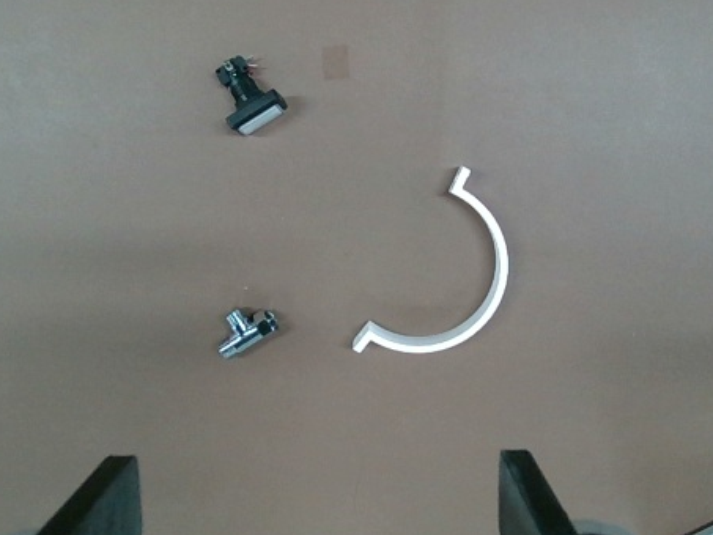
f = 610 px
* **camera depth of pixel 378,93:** 540 mm.
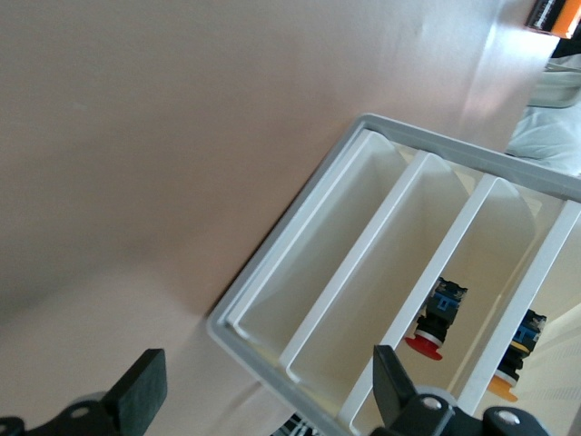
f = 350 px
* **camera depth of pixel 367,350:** 327 mm.
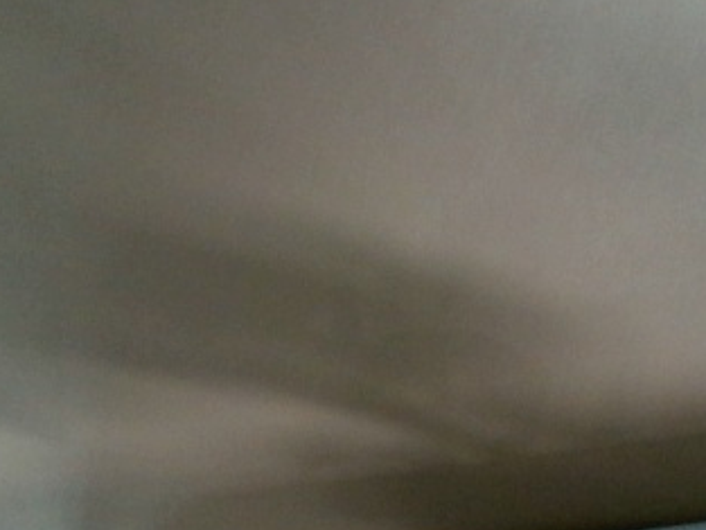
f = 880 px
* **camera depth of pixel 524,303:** 182 mm.
